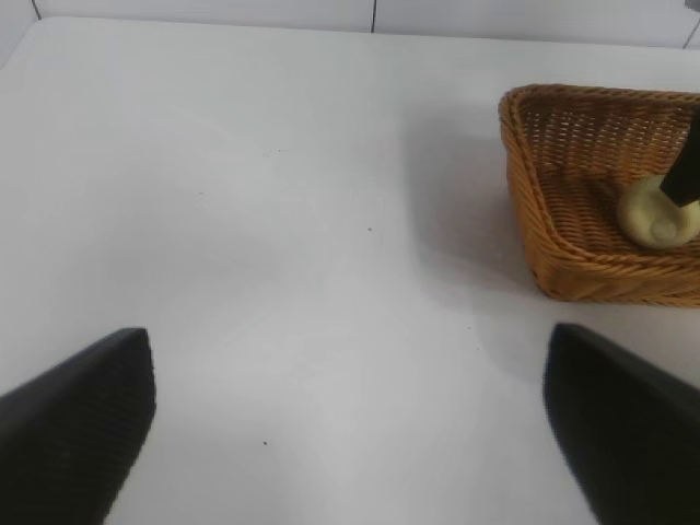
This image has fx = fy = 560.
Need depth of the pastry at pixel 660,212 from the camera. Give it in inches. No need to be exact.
18 in
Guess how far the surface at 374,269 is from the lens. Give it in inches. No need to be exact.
18 in
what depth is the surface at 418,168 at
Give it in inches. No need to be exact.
21 in
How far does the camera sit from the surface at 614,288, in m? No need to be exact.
0.41 m
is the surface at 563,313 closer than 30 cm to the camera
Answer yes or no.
no
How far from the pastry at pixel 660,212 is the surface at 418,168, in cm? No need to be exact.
21 cm
